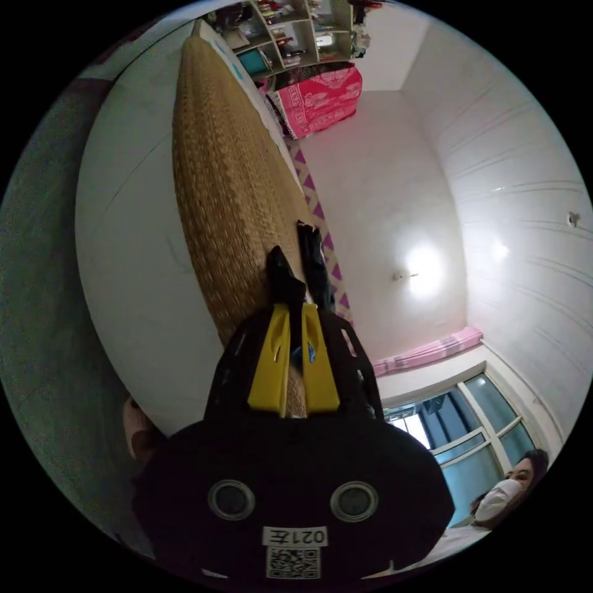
How far does the spot at (357, 206) lie from the point of view of this shot (centimeters)?
In this image, the depth of the spot at (357, 206) is roughly 201 centimetres.
So how far away from us is the spot at (357, 194) in this picture (centimeters)?
The camera sees the spot at (357, 194) at a depth of 194 centimetres.
Where along the depth axis is the spot at (430, 277), counting from the camera (centimeters)?
The spot at (430, 277) is at a depth of 202 centimetres.
The spot at (386, 315) vs the spot at (370, 198), which is nearer the lens?
Between the spot at (370, 198) and the spot at (386, 315), the nearer to the camera turns out to be the spot at (370, 198).
Work out how far the spot at (355, 317) is from the camera's viewpoint. [centimeters]
The spot at (355, 317) has a depth from the camera of 250 centimetres.
